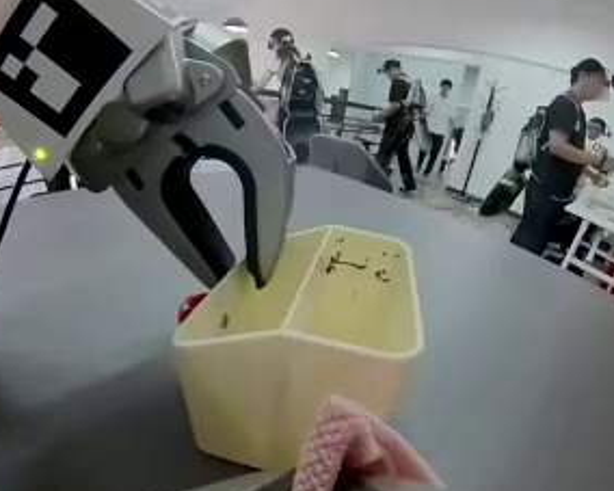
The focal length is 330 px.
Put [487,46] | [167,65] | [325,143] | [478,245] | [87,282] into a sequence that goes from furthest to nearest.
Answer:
[487,46]
[325,143]
[478,245]
[87,282]
[167,65]

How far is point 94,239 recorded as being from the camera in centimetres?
41.2

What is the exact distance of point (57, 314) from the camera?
0.853 ft

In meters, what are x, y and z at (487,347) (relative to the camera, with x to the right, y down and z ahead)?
(0.183, 0.098, 0.292)

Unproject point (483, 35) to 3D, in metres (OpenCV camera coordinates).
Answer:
(2.501, -3.169, 4.175)

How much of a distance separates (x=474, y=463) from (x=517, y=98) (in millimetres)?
5368

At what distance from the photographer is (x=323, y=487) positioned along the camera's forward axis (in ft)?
0.23

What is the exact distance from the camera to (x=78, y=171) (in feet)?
0.56

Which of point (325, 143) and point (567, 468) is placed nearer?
point (567, 468)

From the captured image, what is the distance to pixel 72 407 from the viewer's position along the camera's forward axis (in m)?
0.17

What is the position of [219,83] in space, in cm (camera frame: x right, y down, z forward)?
(-4.1, -7.8, 15.1)

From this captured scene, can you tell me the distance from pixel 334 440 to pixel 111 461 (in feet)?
0.51

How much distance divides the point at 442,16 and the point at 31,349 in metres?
6.00

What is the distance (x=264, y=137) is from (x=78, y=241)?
370 millimetres

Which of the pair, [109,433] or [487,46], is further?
[487,46]

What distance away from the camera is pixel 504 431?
0.20 meters

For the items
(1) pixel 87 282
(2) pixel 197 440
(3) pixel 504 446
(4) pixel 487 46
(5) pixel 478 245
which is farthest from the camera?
(4) pixel 487 46

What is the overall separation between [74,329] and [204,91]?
229 millimetres

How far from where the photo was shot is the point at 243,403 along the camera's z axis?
12.9 cm

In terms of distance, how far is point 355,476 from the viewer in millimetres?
81

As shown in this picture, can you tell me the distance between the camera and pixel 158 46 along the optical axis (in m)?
0.13

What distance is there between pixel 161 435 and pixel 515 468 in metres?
0.24
